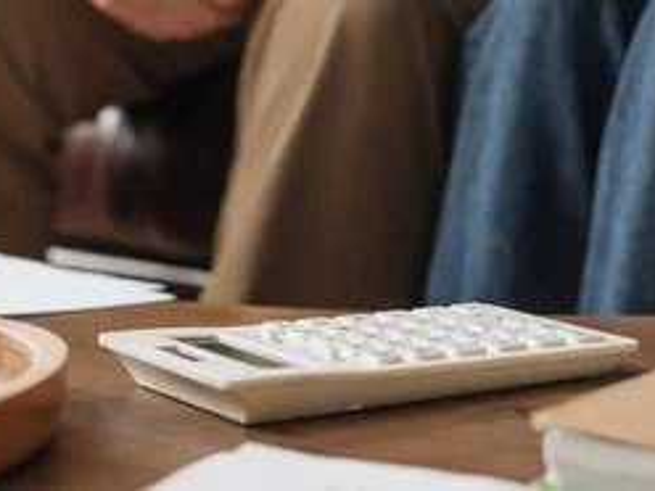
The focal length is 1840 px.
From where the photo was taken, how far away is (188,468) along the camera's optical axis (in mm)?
528

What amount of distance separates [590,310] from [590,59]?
0.19m

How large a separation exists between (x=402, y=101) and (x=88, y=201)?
1.66 feet

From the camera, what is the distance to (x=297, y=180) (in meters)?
1.40

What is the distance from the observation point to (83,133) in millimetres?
1789

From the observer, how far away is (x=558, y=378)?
67 centimetres

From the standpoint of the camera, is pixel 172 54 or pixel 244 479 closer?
pixel 244 479

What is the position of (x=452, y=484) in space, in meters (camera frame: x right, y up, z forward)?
(0.03, -0.07, 0.51)

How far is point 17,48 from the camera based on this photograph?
165cm

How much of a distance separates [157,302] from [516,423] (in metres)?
0.32

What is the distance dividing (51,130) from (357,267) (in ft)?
1.40

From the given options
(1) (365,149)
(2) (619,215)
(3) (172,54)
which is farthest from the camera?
(3) (172,54)

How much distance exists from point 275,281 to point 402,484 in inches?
35.3

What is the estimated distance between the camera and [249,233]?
1.41 m

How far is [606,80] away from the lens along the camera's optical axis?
1.29m

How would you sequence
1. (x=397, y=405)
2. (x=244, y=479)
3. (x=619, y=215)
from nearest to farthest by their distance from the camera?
(x=244, y=479) → (x=397, y=405) → (x=619, y=215)

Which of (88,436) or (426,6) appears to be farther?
(426,6)

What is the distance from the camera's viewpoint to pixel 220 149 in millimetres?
1683

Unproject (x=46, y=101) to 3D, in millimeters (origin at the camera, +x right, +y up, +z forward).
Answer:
(-255, 131, 1693)

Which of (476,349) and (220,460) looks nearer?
(220,460)

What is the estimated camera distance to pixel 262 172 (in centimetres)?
144

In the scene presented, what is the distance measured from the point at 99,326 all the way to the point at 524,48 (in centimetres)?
56

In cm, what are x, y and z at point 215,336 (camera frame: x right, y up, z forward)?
(-4, -3, 69)
